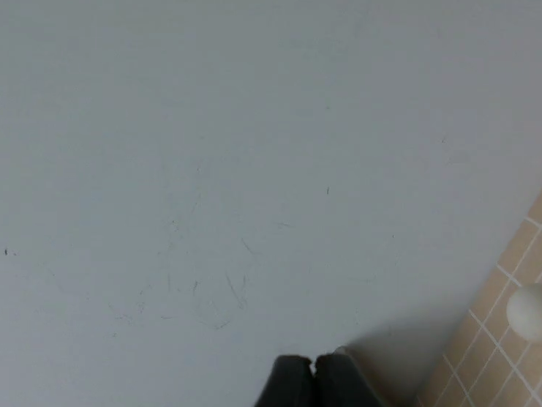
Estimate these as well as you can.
[request] From the camera, how far is the spot at pixel (x=291, y=157), in m?
[reply] About 0.568 m.
[request] how far the spot at pixel (x=235, y=64) from the spot at pixel (x=166, y=28)
Measure in m.
[reply] About 0.061 m.
[request] Roughly how far is the spot at pixel (x=122, y=267) from the spot at pixel (x=291, y=157) in the actual scene, in m?
[reply] About 0.176 m.
[request] More than 1.1 m between the camera and the spot at pixel (x=466, y=187)? True or false?
[reply] False.
[request] From this vantage point, how far off is the spot at pixel (x=166, y=28), in m?
[reply] About 0.524 m.
[request] How far off is the spot at pixel (x=122, y=267) from whoever took this picture, in m?
[reply] About 0.582 m.
[request] What's the range from the camera to the spot at pixel (x=249, y=158), in m?
[reply] About 0.568 m.
[request] Estimate the distance from the camera to the spot at pixel (x=382, y=40). Measure in m.
[reply] About 0.544 m.
